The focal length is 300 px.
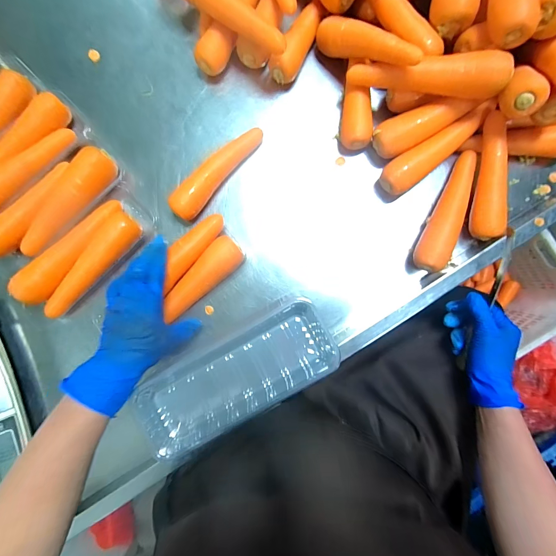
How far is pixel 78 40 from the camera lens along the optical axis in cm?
46.0

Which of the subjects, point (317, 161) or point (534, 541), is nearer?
point (534, 541)

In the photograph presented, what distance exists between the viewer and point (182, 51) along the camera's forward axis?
0.459m

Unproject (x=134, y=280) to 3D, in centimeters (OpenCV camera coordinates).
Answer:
(-17.9, 0.3, 37.4)

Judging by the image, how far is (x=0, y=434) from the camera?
16.33 inches

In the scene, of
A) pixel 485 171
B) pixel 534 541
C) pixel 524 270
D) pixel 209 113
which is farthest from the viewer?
pixel 524 270

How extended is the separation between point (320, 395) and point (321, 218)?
0.946ft

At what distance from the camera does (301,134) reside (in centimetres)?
45.9

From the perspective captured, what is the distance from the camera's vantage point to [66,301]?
17.10 inches

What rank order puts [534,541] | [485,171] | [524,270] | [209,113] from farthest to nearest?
[524,270] > [209,113] > [485,171] > [534,541]

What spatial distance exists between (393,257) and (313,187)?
172 millimetres

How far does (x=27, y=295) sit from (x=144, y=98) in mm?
337

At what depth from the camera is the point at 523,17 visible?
322mm

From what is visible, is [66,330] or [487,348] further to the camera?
[66,330]

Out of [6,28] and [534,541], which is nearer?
[534,541]

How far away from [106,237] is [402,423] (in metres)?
0.485

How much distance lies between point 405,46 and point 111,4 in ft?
1.482

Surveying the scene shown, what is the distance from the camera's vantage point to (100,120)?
0.467 meters

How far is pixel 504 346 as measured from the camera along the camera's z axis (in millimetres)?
385

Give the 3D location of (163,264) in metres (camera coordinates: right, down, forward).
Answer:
(-0.149, -0.017, 0.390)

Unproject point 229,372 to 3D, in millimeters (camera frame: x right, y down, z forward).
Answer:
(-59, 115, 368)

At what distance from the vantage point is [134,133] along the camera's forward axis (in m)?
0.465

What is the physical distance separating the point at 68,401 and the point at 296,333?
0.252 m
